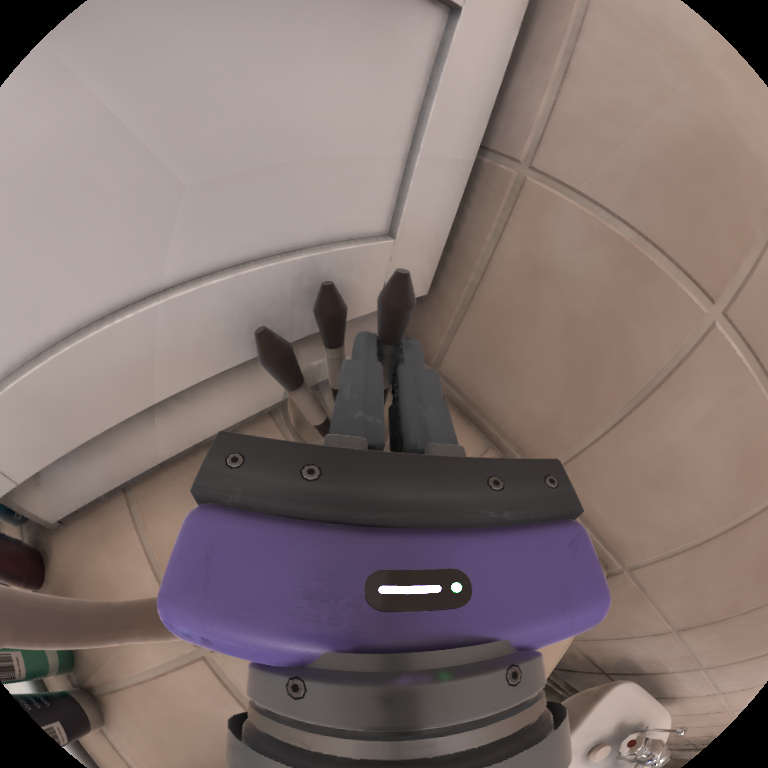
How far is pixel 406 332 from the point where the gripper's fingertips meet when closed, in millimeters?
152

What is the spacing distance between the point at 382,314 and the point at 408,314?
11mm

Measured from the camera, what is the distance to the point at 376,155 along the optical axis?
0.12m

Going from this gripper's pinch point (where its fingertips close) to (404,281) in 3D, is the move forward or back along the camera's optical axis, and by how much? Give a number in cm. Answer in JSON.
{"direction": "back", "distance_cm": 3.8}

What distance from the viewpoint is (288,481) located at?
57mm

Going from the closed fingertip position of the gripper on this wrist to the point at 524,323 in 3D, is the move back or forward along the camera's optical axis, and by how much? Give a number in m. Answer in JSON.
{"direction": "forward", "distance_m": 0.041}

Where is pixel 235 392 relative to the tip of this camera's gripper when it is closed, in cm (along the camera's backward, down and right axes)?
(-3.1, 1.9, -10.2)

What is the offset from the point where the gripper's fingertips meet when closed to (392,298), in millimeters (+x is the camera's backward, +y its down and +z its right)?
(35, -22, 3)

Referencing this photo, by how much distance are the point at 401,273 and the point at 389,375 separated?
54 millimetres

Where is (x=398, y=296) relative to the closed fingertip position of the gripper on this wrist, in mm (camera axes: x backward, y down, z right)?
(36, -22, 6)

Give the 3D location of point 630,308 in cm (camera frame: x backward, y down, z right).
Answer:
(-12.9, -4.6, 14.9)

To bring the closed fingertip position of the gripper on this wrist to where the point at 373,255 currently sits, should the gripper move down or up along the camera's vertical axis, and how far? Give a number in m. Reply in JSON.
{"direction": "up", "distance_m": 0.063}

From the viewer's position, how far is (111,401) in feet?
0.33

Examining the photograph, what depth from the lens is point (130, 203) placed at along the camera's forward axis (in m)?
0.06

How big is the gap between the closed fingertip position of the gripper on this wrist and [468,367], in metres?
0.13

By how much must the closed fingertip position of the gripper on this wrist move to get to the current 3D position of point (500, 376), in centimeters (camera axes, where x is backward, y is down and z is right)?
(-7.8, 0.7, 9.7)

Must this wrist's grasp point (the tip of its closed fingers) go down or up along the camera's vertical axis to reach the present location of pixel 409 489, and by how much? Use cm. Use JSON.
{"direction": "down", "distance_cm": 3.6}

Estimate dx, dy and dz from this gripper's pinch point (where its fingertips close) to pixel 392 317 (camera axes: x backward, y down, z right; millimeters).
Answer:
(31, -15, 3)

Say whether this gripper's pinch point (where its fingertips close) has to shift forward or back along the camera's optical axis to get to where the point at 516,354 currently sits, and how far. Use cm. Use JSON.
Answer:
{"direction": "forward", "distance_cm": 5.8}
